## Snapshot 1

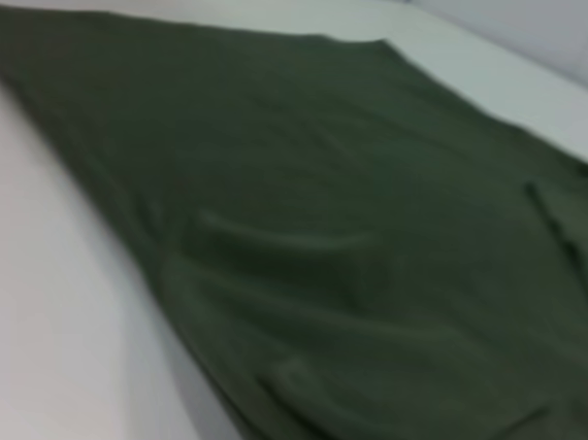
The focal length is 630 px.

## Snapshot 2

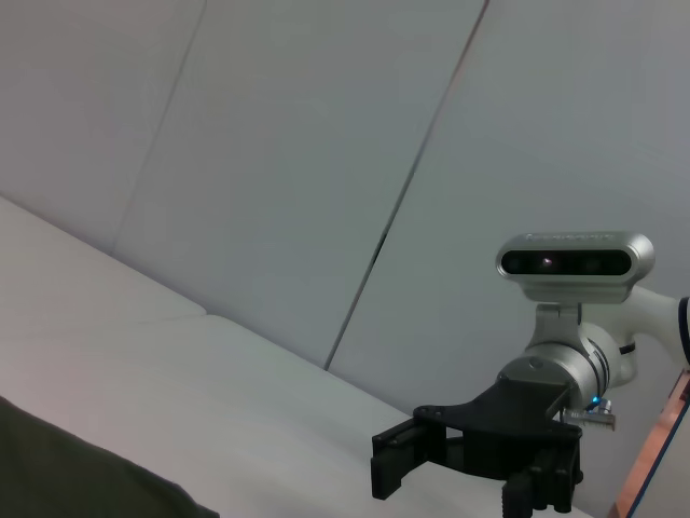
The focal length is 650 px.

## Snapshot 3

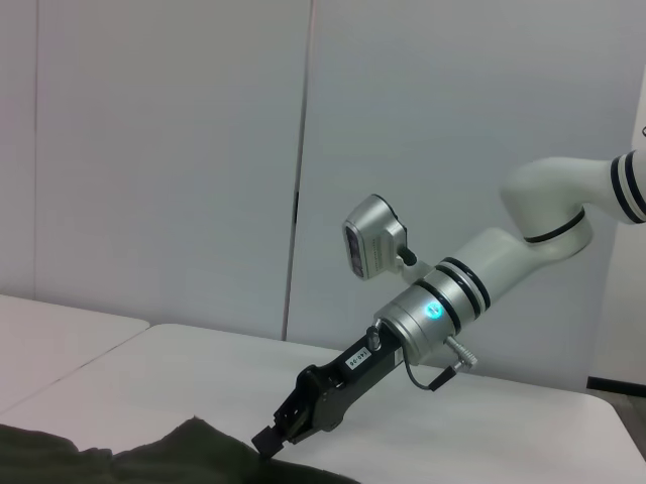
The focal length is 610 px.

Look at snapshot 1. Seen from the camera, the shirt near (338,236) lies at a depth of 39 cm.
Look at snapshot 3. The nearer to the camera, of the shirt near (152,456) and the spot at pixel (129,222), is the shirt near (152,456).
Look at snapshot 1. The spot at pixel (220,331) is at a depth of 29 cm.
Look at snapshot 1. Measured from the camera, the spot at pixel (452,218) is 45 cm away.
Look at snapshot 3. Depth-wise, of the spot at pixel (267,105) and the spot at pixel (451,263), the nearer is the spot at pixel (451,263).
